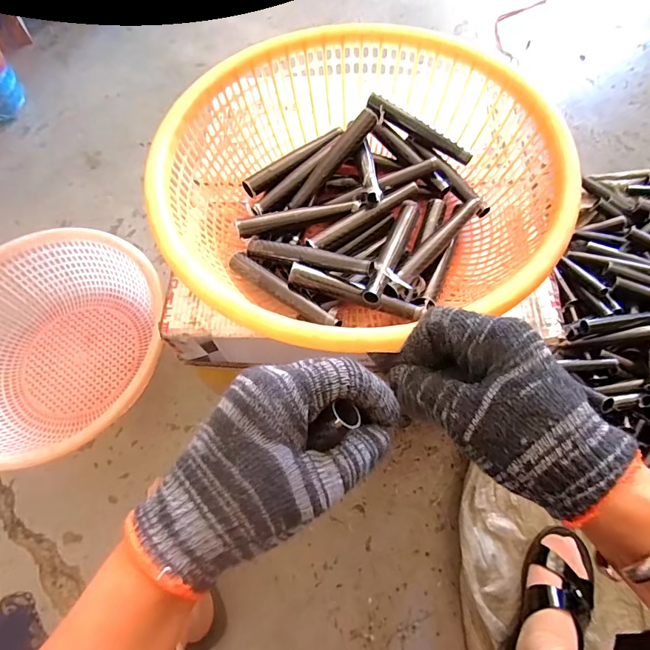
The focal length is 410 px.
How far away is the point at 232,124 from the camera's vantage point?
497mm

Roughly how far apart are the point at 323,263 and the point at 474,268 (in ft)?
0.583

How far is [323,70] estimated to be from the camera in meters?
0.512

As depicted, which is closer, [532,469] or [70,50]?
[532,469]

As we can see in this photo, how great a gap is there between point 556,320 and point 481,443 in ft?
1.022

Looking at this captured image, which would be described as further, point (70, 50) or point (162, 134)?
point (70, 50)

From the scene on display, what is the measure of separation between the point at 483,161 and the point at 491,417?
1.310ft

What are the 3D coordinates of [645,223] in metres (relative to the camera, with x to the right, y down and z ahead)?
(0.605, -0.192, 0.778)

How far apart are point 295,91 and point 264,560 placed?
658mm

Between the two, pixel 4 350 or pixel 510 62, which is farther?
pixel 510 62

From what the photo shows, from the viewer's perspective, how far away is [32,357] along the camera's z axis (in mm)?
777

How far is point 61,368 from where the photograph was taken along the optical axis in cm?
77.0

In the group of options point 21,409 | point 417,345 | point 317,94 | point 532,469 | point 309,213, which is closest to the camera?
point 532,469

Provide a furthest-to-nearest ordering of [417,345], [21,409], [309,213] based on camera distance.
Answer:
1. [21,409]
2. [309,213]
3. [417,345]

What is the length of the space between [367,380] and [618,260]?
0.725 metres

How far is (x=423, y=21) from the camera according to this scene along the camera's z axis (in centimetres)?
115.3

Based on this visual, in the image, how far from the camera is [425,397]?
8.87 inches

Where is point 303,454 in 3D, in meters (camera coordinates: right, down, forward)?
(-0.010, 0.061, 0.193)

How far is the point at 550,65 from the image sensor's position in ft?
3.416

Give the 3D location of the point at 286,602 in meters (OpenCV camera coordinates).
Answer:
(-0.057, 0.406, 0.603)

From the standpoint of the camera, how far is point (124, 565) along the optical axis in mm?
173

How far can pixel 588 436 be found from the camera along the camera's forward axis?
0.188 meters

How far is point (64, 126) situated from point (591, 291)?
121.7cm
